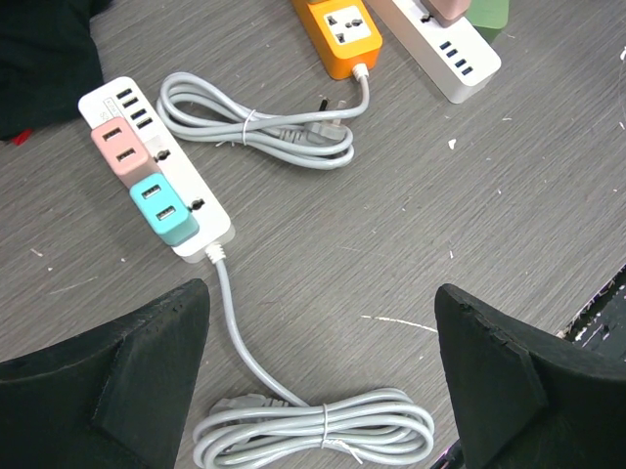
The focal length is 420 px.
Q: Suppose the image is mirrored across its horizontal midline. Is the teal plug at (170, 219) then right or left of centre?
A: left
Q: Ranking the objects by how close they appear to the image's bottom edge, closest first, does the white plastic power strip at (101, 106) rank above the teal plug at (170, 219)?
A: no
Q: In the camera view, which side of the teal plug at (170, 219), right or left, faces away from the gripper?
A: left
